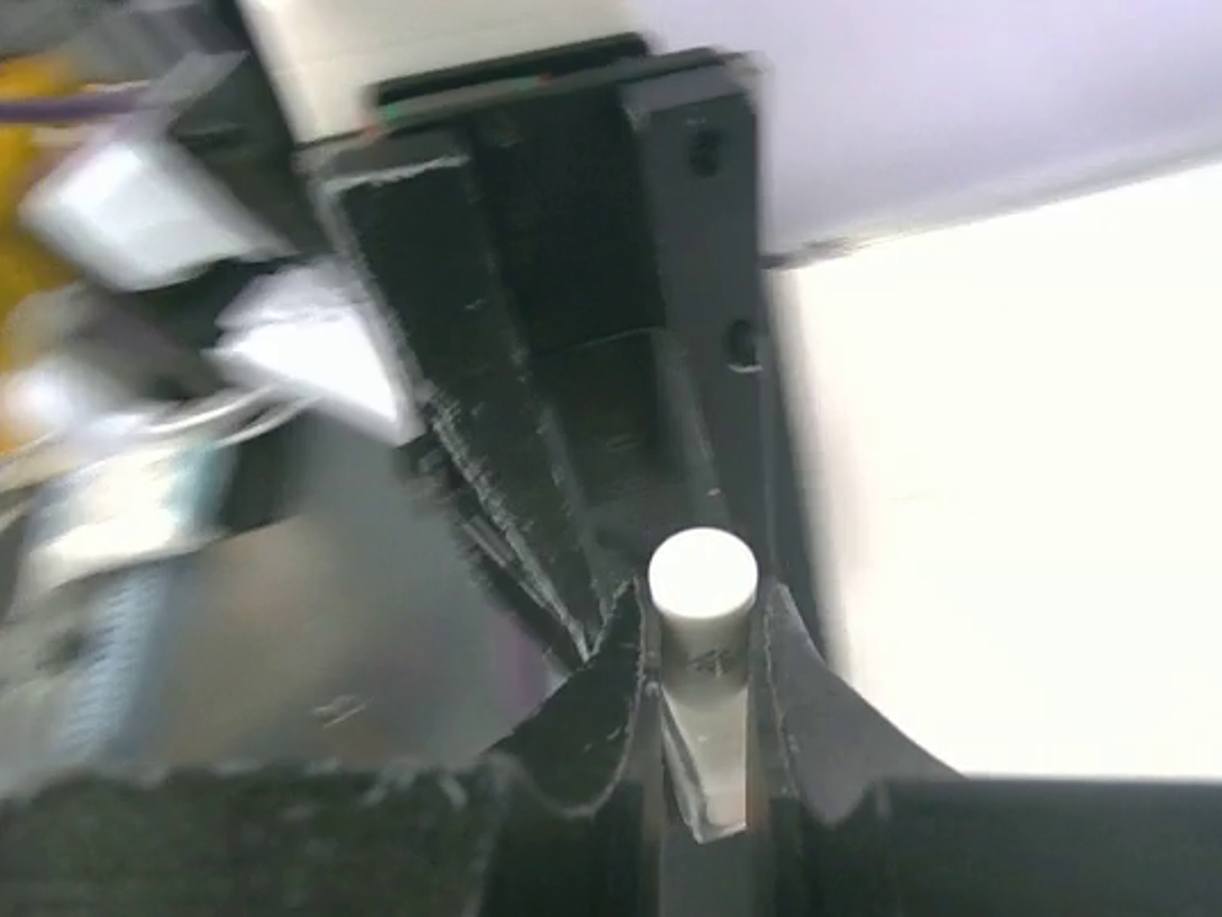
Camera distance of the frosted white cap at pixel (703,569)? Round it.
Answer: The camera is 13 cm from the frosted white cap at pixel (703,569).
